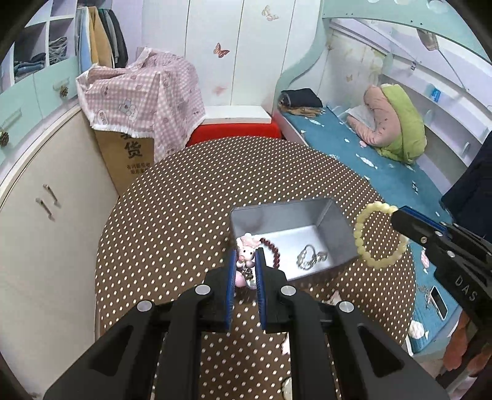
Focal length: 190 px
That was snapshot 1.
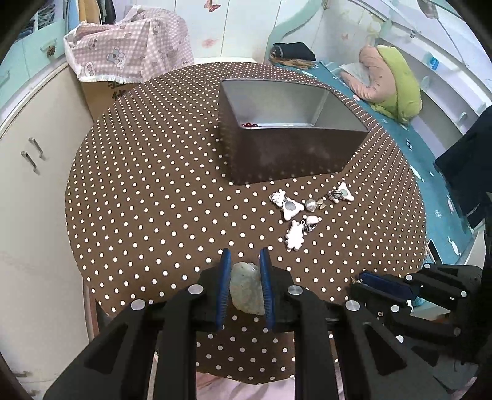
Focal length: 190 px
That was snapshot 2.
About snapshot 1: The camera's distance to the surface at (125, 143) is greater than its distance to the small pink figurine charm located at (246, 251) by 704 mm.
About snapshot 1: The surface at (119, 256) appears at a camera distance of 228 mm.
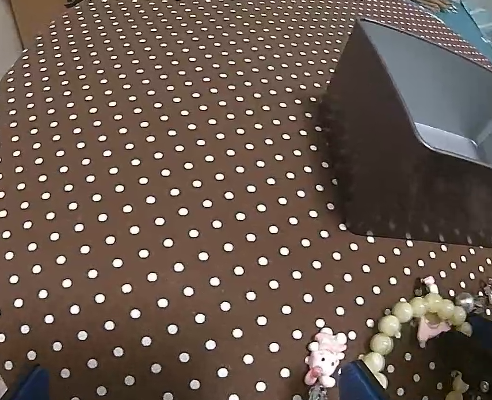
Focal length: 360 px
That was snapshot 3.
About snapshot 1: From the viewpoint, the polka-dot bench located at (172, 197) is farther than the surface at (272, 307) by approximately 242 mm.
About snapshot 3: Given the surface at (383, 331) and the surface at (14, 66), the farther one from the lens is the surface at (14, 66).
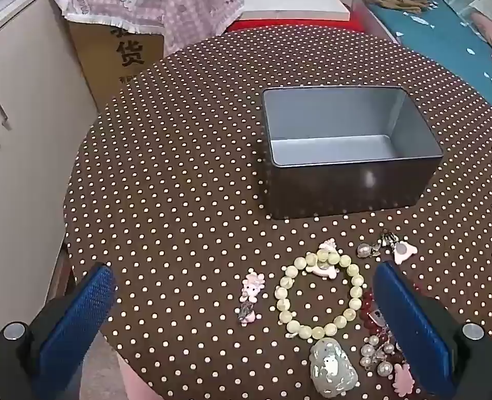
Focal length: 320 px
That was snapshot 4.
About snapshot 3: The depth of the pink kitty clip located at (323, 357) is 133 mm.
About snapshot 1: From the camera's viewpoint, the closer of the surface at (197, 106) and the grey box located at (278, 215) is the grey box located at (278, 215).
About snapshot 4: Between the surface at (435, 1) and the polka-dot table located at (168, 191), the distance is 1915 mm.
